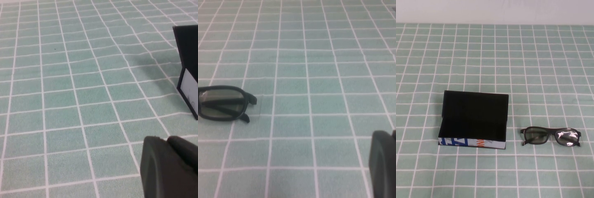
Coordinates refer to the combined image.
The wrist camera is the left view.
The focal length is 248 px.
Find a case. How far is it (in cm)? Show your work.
Location: (190, 62)
Opposite edges: (186, 25), (186, 103)
Size in pixels = 103 - 25 = 78 px
Physical size ≈ 11.3 cm
Distance = focal length * physical size / size in pixels = 248 * 11.3 / 78 = 35.9 cm
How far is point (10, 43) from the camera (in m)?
0.52
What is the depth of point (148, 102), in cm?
34.3
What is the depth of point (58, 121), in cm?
32.7
